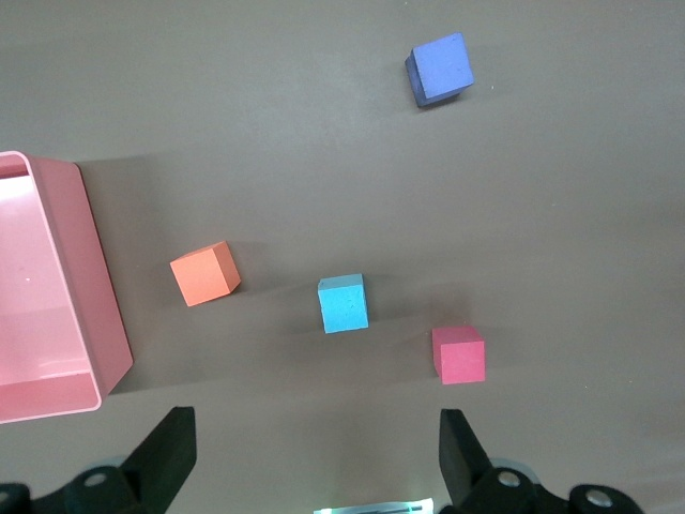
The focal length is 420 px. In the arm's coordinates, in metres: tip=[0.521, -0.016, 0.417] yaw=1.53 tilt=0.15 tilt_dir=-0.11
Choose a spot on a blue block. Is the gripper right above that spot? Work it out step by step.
Blue block: at (439, 66)
Going straight down, the gripper lands at: (341, 234)
Gap right in the image ≈ 0.117 m
Gap up in the image ≈ 0.204 m
Image right, in the arm's axes = (cos(yaw), sin(yaw)) = (cos(1.53), sin(1.53)) = (0.041, 0.999)
Image up, in the arm's axes = (-sin(yaw), cos(yaw)) = (-0.999, 0.041)
Move = gap right * image right + gap up * image up = 0.117 * (0.041, 0.999) + 0.204 * (-0.999, 0.041) = (-0.199, 0.125) m
Goal = tip + move = (0.521, -0.016) + (-0.199, 0.125) = (0.322, 0.109) m
Length of the move = sqrt((-0.199)^2 + 0.125^2) = 0.235 m
Lined up (within 0.02 m)? 0.235 >= 0.02, so no
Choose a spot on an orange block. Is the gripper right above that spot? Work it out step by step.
Orange block: at (206, 273)
Going straight down, the gripper lands at: (341, 234)
Gap right in the image ≈ -0.172 m
Gap up in the image ≈ -0.036 m
Image right, in the arm's axes = (cos(yaw), sin(yaw)) = (cos(1.53), sin(1.53)) = (0.041, 0.999)
Image up, in the arm's axes = (-sin(yaw), cos(yaw)) = (-0.999, 0.041)
Move = gap right * image right + gap up * image up = -0.172 * (0.041, 0.999) + (-0.036) * (-0.999, 0.041) = (0.029, -0.173) m
Goal = tip + move = (0.521, -0.016) + (0.029, -0.173) = (0.550, -0.189) m
Length of the move = sqrt(0.029^2 + (-0.173)^2) = 0.175 m
Lined up (within 0.02 m)? 0.175 >= 0.02, so no
